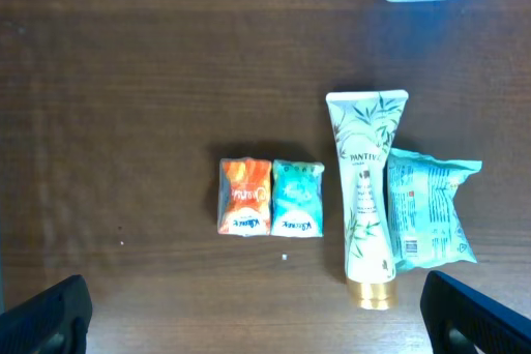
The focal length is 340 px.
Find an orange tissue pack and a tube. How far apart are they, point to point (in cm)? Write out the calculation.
Orange tissue pack: pixel (244, 186), depth ≈ 32.7 cm
Tube: pixel (364, 112), depth ≈ 32.0 cm
Offset in the image plane ≈ 13.5 cm
Depth offset = 32.7 − 32.0 = 0.7 cm
Total distance = √(offset in the image plane² + depth offset²) = √(13.5² + 0.7²) = 13.5 cm
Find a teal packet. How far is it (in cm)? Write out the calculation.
Location: (297, 176)
Edge pixels: (296, 236), (299, 162)
Apparent span = √((299 − 296)² + (236 − 162)²) = 74 px
Physical span ≈ 7.2 cm
Depth = focal length × physical span ÷ apparent span = 340 × 7.2 ÷ 74 = 33.1 cm
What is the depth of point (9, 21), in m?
0.340
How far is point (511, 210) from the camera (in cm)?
36.8
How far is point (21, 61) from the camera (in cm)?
34.3
